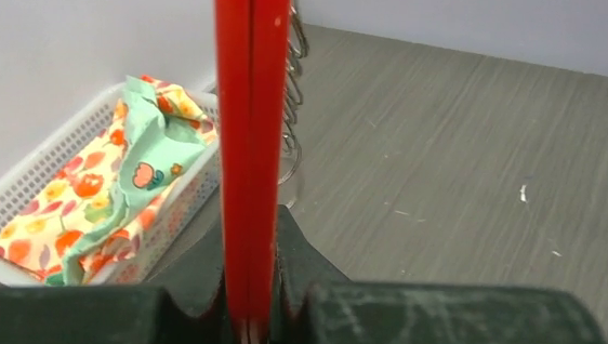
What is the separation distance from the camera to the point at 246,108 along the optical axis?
0.199 ft

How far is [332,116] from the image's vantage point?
76.4cm

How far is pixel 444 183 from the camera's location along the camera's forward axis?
63.3 cm

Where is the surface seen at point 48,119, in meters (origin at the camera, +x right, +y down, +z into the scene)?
(-0.379, -0.077, 0.655)

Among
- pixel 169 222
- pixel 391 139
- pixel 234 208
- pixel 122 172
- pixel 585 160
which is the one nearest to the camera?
pixel 234 208

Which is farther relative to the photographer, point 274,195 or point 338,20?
point 338,20

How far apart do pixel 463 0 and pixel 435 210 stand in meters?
0.41

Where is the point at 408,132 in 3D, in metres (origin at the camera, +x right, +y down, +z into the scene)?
(0.153, -0.059, 0.711)

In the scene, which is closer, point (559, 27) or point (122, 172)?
point (122, 172)

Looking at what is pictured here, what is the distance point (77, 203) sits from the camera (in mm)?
615

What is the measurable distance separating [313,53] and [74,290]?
911 millimetres

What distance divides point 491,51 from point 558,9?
125mm

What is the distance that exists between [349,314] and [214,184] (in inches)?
25.33

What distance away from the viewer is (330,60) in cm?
88.5

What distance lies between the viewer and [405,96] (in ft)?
2.54

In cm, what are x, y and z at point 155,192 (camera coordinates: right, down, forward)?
(-17.5, 2.3, 53.4)

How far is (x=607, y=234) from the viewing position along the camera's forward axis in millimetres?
548

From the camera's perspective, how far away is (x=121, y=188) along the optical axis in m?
0.50

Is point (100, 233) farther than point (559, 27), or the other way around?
point (559, 27)

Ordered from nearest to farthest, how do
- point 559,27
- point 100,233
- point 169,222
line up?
point 100,233 → point 169,222 → point 559,27

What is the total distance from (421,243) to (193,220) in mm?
302

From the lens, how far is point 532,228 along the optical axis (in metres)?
0.56

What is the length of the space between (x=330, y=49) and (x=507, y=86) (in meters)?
0.33
